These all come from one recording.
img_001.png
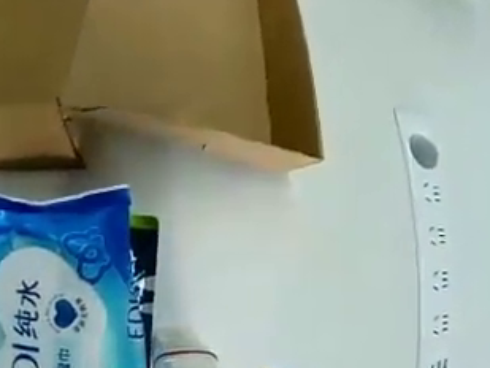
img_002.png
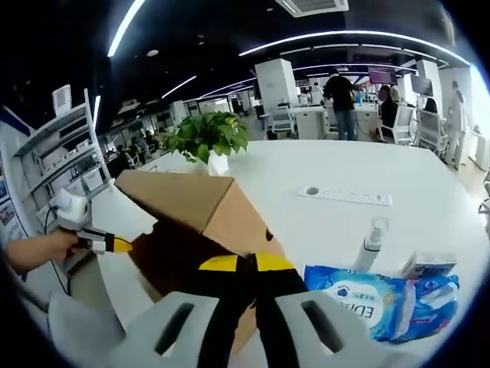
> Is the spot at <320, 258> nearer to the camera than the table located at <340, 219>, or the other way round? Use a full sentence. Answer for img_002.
Of the spot at <320, 258> and the table located at <340, 219>, the one nearer the lens is the spot at <320, 258>.
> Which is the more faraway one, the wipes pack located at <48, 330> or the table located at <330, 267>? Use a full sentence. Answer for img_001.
Checking the wipes pack located at <48, 330> against the table located at <330, 267>, the farther from the camera turns out to be the table.
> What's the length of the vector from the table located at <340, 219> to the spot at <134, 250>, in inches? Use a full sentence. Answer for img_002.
From the table located at <340, 219> to the spot at <134, 250> it is 18.8 in.
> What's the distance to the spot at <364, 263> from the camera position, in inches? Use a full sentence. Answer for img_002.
The spot at <364, 263> is at a depth of 7.1 in.
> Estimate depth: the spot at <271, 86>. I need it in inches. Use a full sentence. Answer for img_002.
In camera coordinates, the spot at <271, 86> has a depth of 182.8 in.
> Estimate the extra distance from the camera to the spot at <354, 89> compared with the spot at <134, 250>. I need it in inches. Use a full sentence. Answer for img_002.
Seen from the camera, the spot at <354, 89> lies further off than the spot at <134, 250> by about 62.0 in.
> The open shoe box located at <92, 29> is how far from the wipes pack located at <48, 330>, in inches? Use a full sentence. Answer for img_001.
The vector from the wipes pack located at <48, 330> to the open shoe box located at <92, 29> has a length of 6.7 in.
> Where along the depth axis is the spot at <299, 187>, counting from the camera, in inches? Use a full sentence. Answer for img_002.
Relative to the camera, the spot at <299, 187> sits at a depth of 20.0 in.
